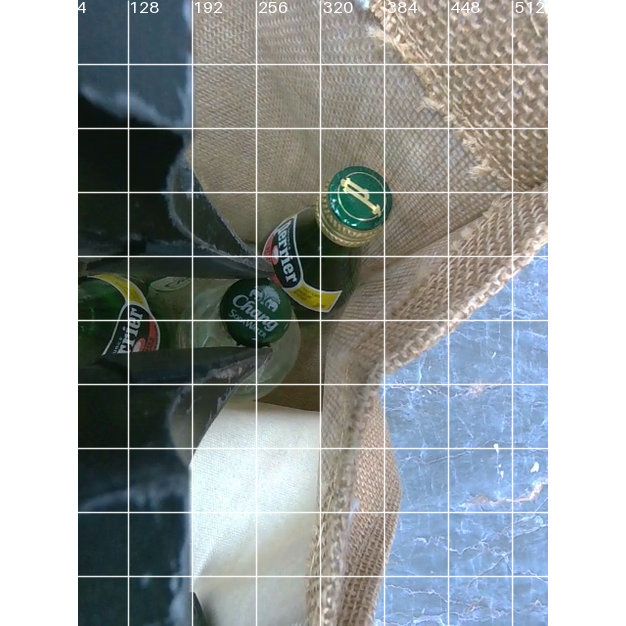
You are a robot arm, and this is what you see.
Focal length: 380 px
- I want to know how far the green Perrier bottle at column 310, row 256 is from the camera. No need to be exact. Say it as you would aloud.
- eighteen centimetres
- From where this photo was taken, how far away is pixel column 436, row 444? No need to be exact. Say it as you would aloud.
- thirty-three centimetres
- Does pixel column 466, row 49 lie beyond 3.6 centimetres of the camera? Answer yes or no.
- yes
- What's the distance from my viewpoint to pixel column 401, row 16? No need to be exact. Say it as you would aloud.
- nine centimetres
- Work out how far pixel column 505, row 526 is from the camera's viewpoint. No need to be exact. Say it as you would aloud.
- thirty-four centimetres
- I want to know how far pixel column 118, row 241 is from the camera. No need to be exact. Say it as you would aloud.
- six centimetres
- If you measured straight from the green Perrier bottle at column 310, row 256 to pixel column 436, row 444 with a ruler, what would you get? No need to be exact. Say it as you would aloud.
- twenty-three centimetres
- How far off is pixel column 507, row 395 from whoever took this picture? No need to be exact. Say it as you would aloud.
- thirty-six centimetres
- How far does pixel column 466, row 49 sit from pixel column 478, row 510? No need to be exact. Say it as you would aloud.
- thirty-six centimetres
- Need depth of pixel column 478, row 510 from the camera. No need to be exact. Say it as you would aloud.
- thirty-three centimetres
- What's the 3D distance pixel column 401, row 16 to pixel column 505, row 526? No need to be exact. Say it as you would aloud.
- thirty-nine centimetres
